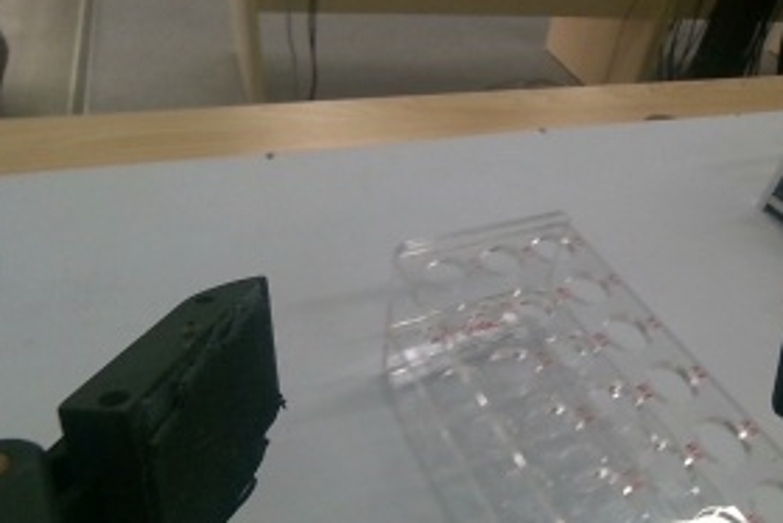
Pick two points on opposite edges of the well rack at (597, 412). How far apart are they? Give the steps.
True size ≈ 10.7 cm
Edges: (450, 521), (685, 350)
Size in the image = √((685 − 450)² + (521 − 350)²) = 291 px
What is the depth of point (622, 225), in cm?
38.5
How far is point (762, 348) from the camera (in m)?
0.323
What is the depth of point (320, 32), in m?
2.265
